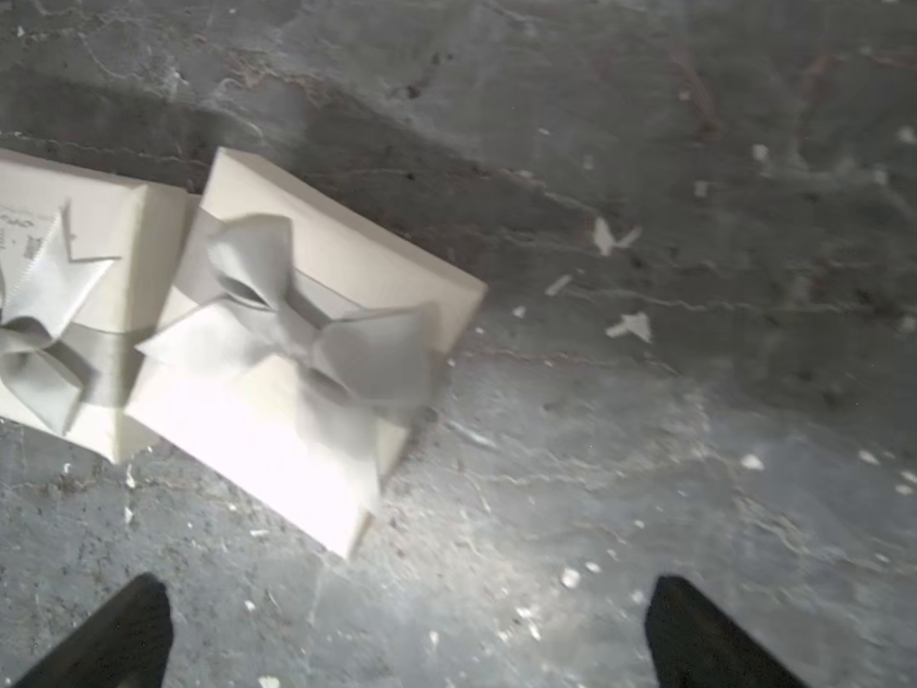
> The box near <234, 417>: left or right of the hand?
Left.
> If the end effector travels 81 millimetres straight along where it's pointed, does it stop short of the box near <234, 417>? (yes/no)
No.
